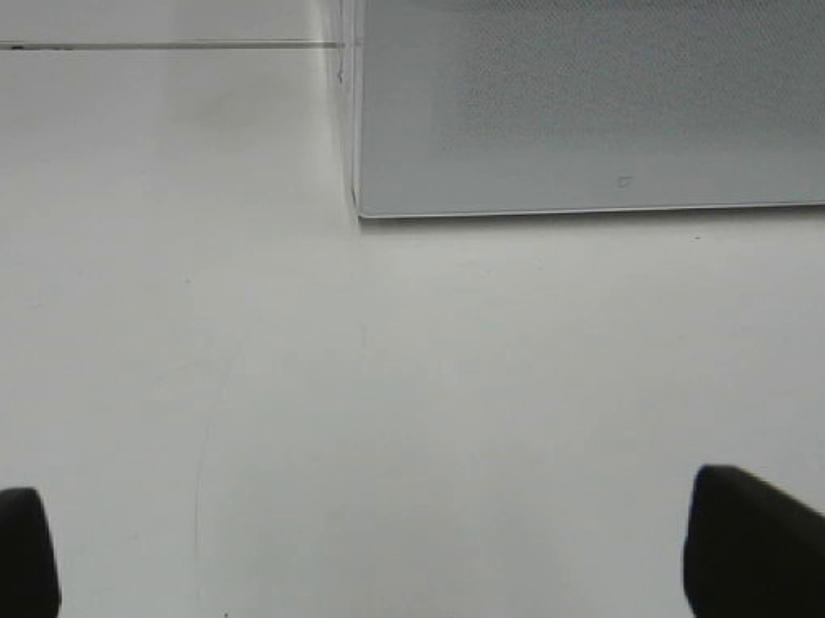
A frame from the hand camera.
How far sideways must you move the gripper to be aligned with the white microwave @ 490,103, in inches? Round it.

right: 3

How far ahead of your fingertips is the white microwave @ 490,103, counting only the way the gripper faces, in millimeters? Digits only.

402

